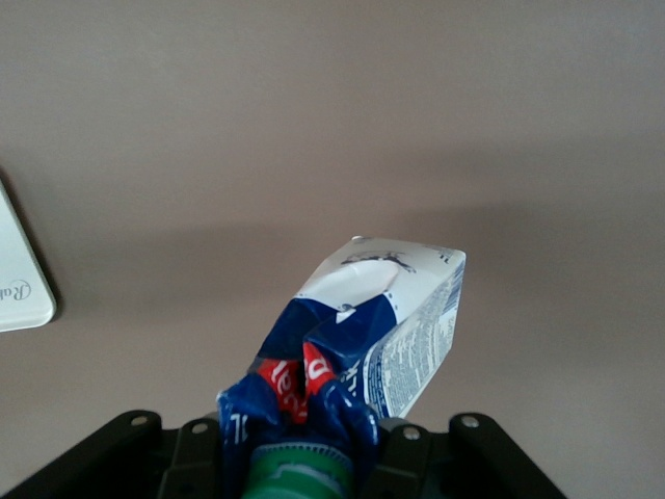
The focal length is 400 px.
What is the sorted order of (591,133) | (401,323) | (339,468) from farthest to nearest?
1. (591,133)
2. (401,323)
3. (339,468)

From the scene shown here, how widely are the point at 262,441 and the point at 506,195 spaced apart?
0.433 metres

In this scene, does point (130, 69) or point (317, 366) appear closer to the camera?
point (317, 366)

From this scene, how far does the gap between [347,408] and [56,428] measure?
67.3cm

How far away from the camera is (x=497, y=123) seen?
0.435 m

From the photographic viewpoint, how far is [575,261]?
0.496 meters

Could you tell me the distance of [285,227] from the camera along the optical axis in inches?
18.81

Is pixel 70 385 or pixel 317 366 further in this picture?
pixel 70 385

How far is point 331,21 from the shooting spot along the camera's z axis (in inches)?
15.69

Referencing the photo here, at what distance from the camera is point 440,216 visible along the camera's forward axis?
474mm

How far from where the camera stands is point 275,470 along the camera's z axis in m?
0.101

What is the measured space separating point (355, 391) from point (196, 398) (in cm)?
51.7

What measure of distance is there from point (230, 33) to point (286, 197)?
17.6cm

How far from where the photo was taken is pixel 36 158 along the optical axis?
1.462 ft

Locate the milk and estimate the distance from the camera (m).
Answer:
[374,334], 0.140 m

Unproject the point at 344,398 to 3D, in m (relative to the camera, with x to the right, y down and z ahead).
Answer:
(0.003, 0.041, 0.111)

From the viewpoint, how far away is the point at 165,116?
43.1cm

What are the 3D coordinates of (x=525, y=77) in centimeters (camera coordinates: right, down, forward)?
(19.9, -18.2, 41.8)
